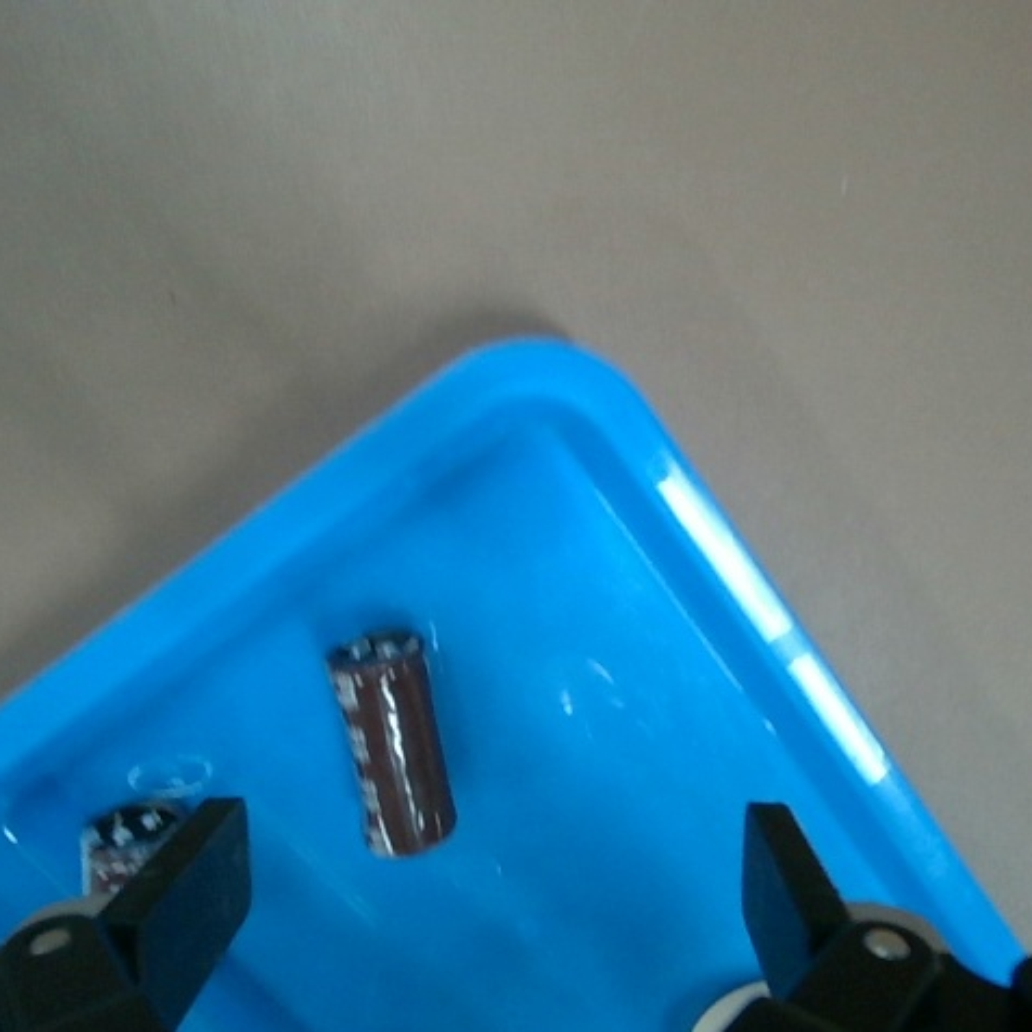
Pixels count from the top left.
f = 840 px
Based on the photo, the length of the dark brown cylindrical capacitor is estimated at 6 cm.
